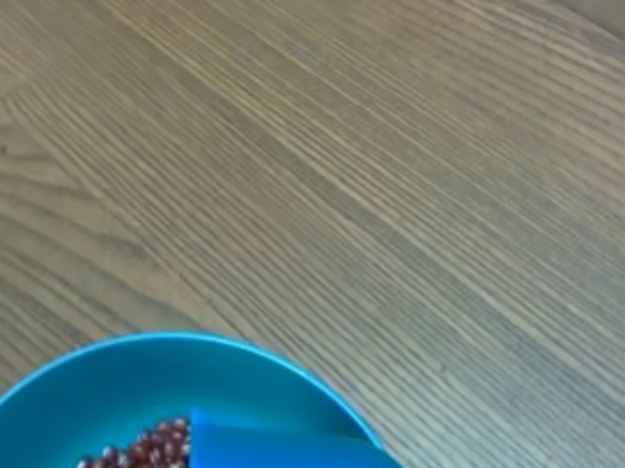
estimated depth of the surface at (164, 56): 43.0 cm
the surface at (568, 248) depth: 36.9 cm
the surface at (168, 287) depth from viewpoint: 36.6 cm
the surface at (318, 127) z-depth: 40.4 cm
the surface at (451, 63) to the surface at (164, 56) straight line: 15.8 cm
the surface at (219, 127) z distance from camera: 40.7 cm
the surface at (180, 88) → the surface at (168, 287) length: 12.1 cm
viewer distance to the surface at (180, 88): 41.9 cm
